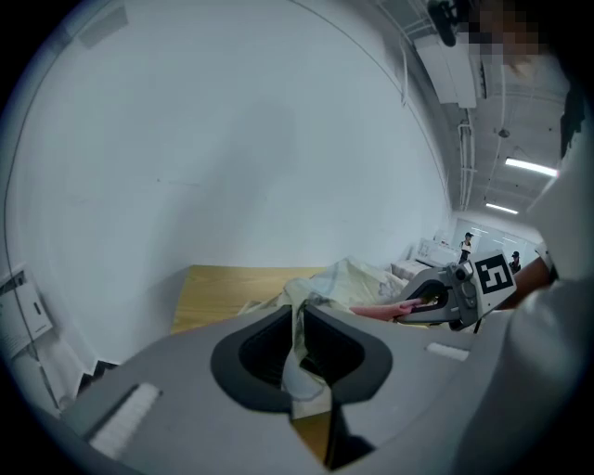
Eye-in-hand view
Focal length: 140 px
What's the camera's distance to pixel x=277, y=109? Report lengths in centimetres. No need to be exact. About 38 centimetres.
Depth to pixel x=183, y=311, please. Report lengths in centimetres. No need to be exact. About 22 centimetres.
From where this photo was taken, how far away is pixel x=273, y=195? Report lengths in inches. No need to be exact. About 18 inches.
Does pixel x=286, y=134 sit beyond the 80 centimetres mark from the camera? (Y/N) N.
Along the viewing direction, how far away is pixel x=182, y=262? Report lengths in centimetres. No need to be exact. About 37 centimetres.
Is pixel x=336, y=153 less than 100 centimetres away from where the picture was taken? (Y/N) Y.
